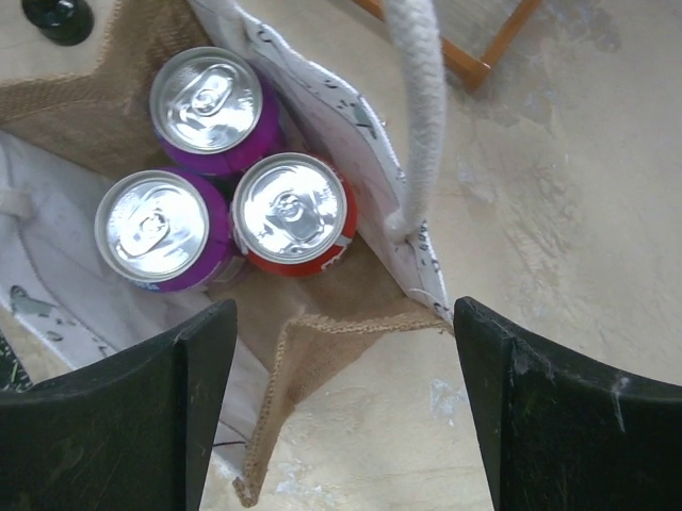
The purple aluminium beverage can at pixel (214, 111) sits 12 cm from the gripper's fingertips.
Relative to the camera, the Coke can at pixel (294, 210) sits at a depth of 20 cm.
To bring the tool in line with the Coke can at pixel (294, 210), nudge it left.
